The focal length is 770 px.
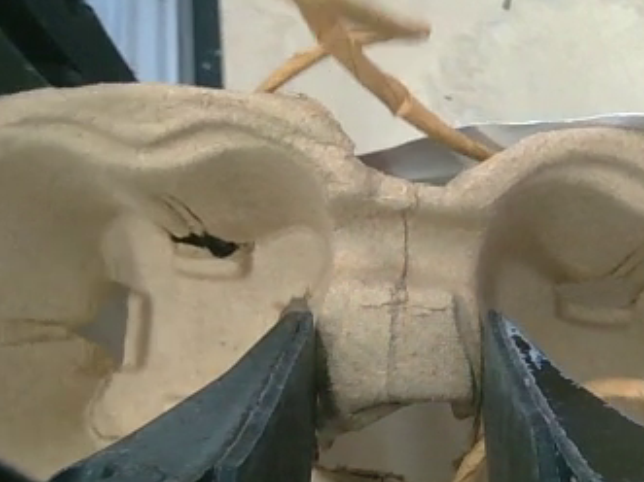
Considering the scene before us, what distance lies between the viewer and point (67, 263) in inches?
7.26

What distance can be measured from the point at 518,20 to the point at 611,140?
1.237ft

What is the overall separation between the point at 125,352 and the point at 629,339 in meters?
0.12

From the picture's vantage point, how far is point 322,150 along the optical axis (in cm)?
14.4

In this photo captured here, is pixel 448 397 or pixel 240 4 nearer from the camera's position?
pixel 448 397

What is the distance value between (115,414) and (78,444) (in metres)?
0.01

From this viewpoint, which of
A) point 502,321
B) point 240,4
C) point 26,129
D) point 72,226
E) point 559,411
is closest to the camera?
point 559,411

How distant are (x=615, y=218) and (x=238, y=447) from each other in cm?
9.8

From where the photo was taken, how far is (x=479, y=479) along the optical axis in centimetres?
14.4

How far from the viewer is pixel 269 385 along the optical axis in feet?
0.34

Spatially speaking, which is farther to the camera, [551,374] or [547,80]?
[547,80]

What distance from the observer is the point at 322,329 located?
14.1 cm

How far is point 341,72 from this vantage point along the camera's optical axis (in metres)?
0.55

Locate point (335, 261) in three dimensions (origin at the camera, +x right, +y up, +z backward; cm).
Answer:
(0.3, -0.4, -14.6)

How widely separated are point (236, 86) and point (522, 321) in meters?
0.46

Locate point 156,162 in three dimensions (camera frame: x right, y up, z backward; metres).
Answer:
(-0.032, 0.016, -0.156)

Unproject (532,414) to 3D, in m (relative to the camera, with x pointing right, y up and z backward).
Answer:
(0.025, -0.021, -0.090)

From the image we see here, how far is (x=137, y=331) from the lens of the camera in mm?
189

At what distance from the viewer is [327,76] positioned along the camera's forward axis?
1.809ft

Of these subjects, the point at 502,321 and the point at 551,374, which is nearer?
the point at 551,374

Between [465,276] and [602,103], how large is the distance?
0.34 metres

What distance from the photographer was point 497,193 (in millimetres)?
142

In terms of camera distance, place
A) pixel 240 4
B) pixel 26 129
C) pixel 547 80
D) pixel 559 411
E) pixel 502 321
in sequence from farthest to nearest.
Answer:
pixel 240 4, pixel 547 80, pixel 26 129, pixel 502 321, pixel 559 411
